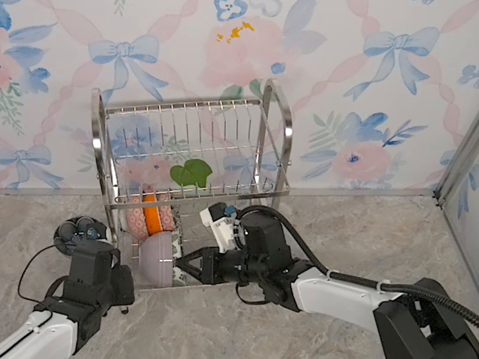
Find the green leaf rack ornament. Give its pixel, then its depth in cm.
(195, 172), 88.5 cm
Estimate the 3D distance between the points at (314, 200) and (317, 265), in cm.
54.9
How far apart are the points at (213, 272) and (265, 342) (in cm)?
22.8
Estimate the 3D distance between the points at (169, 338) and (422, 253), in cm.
62.3
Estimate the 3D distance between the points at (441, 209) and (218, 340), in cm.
71.1
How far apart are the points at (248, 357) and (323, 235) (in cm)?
37.5
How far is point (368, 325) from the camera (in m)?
0.620
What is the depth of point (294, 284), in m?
0.726
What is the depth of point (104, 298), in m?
0.749
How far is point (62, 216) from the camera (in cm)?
118.0
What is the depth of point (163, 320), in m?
1.000
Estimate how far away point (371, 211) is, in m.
1.195
